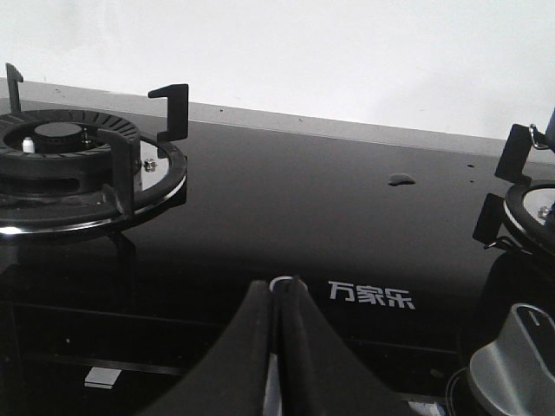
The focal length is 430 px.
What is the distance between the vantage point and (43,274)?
0.760 ft

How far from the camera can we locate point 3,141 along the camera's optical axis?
0.963 ft

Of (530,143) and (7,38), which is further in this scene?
(7,38)

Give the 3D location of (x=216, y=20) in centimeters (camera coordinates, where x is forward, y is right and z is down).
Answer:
(51.8, -7.4, -20.5)

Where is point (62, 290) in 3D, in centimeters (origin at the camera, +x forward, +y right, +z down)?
(22.2, -11.1, 5.1)

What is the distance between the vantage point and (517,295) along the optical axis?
255 mm

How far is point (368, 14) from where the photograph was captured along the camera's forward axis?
507 millimetres

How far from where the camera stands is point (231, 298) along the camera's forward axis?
0.228 m

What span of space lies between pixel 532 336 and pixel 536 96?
475 millimetres

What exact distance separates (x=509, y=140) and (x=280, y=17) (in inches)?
11.43

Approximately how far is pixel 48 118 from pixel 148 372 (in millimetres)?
245

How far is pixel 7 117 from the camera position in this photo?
32.7 centimetres

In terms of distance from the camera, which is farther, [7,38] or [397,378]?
[7,38]

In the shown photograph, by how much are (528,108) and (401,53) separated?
0.597 ft

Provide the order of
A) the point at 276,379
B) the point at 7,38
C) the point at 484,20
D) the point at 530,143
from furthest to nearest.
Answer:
the point at 7,38 > the point at 484,20 > the point at 530,143 > the point at 276,379

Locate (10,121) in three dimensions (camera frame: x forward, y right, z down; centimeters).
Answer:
(32.0, -19.8, -5.1)

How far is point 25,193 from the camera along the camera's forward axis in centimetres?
28.1

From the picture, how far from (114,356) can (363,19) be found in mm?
458

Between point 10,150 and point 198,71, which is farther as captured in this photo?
point 198,71

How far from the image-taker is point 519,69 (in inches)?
20.82

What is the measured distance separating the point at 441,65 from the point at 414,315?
39.3cm

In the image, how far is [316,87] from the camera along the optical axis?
548mm

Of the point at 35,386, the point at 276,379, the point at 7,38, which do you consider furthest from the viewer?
the point at 7,38
